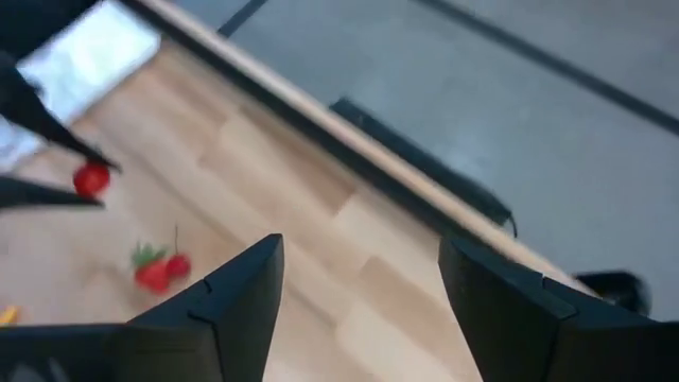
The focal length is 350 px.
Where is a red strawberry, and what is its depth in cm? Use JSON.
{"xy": [152, 277], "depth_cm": 32.0}
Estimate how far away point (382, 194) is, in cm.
36.0
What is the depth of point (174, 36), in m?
0.437
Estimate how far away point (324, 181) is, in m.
0.368
